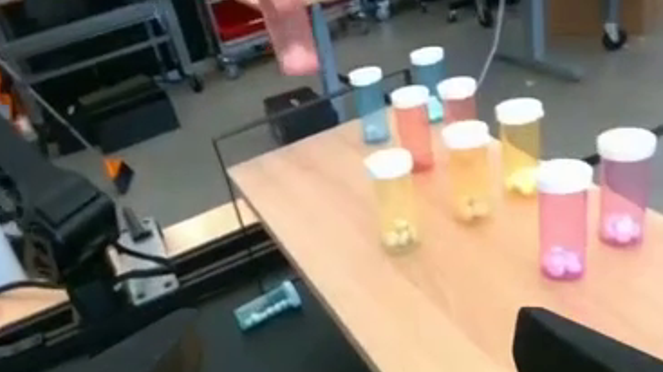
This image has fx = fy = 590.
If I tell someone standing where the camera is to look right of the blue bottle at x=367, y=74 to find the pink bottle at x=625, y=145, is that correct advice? yes
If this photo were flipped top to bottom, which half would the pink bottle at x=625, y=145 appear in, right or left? right
